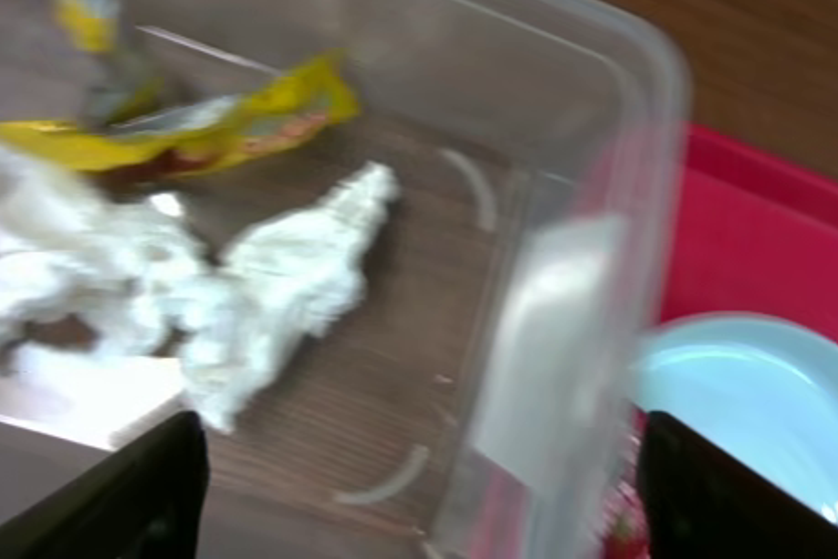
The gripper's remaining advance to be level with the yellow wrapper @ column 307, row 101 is 14.2 cm.
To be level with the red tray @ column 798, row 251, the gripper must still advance 16.9 cm.
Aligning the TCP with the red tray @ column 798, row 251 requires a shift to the right.
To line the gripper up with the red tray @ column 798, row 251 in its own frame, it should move 17.1 cm to the right and 5.5 cm down.
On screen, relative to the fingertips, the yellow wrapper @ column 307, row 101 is higher.
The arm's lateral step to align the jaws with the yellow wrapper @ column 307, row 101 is 4.3 cm to the left.
